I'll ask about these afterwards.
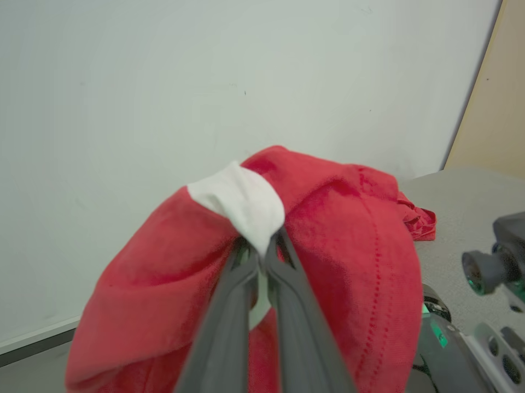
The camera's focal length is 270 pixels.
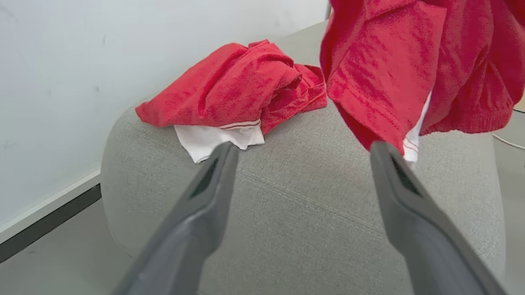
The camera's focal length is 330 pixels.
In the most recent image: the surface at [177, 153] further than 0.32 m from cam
Yep.
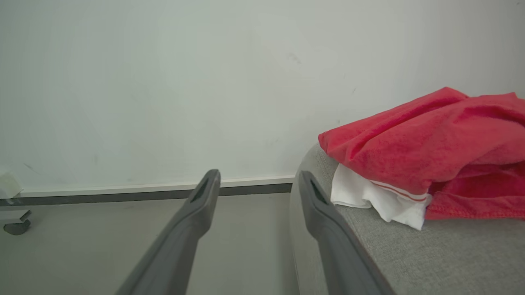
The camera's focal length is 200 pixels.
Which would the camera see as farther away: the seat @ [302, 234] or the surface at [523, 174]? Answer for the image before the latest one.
The surface at [523, 174].
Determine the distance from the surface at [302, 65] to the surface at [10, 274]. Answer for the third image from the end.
~0.873 m.
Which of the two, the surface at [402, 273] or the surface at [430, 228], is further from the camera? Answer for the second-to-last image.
The surface at [402, 273].
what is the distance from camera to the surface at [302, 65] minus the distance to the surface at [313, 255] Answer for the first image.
~0.668 m.
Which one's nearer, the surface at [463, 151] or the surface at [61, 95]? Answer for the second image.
The surface at [463, 151].
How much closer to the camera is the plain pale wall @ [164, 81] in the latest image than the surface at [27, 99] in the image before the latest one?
0.078 m.
